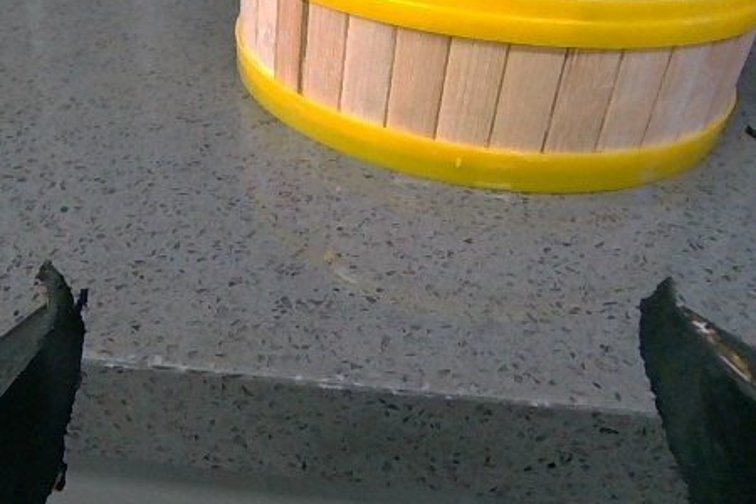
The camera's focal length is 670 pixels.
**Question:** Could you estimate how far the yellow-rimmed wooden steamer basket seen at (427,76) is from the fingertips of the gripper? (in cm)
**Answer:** ~13.2 centimetres

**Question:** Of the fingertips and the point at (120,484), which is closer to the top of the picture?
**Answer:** the fingertips

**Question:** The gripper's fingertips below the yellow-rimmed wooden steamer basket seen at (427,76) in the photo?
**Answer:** yes

